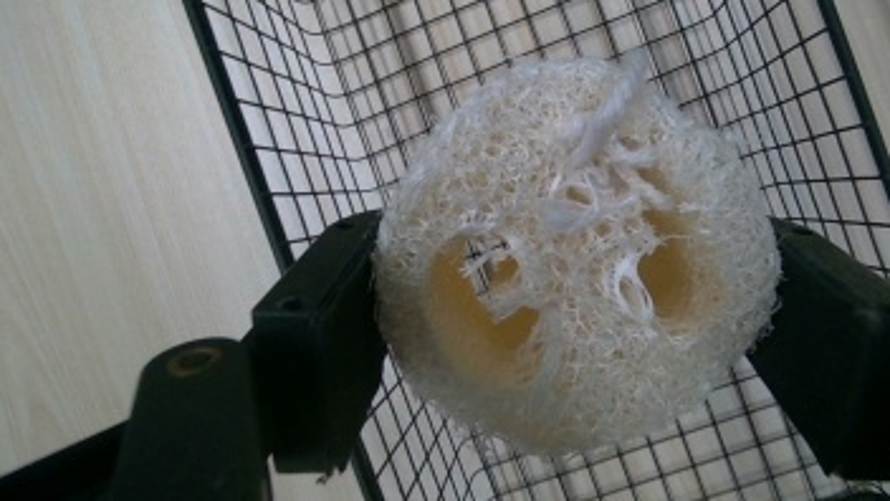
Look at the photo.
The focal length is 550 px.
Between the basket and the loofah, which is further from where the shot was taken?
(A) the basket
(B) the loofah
A
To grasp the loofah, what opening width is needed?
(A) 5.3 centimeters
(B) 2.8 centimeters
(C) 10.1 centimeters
A
